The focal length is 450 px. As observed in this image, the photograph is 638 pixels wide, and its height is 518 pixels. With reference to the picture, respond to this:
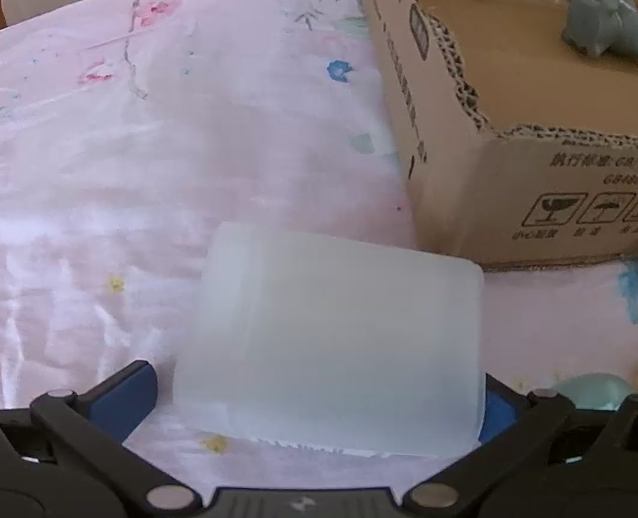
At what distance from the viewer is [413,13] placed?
5.62 inches

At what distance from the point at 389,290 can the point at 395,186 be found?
0.251 feet

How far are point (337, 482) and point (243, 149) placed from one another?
143mm

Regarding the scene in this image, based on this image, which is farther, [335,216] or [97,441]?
[335,216]

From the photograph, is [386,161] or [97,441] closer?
[97,441]

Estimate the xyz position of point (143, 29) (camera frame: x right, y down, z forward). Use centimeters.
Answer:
(-11.3, -15.0, 24.9)

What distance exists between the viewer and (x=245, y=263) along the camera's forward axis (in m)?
0.126

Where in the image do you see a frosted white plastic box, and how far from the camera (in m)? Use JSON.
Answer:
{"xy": [338, 343], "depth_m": 0.119}

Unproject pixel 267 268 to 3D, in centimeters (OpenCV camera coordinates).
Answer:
(-1.4, 0.3, 12.6)

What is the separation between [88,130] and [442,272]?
0.605 ft

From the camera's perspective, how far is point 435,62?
12.6cm

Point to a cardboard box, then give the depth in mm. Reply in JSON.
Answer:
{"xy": [578, 191], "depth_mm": 124}

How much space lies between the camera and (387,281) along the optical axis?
12.6 centimetres

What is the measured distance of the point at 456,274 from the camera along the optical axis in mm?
128

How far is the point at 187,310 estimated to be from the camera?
0.156 meters

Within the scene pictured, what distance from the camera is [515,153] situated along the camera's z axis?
0.352ft

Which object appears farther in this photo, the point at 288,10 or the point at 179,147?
the point at 288,10

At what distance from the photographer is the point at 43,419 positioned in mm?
76

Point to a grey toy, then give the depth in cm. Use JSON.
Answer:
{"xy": [608, 26], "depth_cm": 21.0}

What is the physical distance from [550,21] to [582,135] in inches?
8.87
